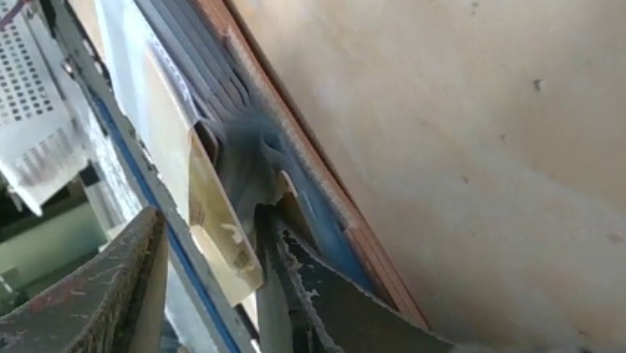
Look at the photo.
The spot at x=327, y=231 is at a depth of 11.9 cm.
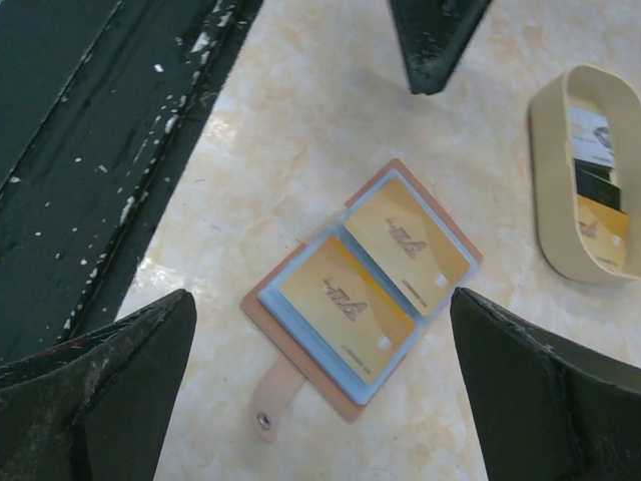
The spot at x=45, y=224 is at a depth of 24.1 cm.
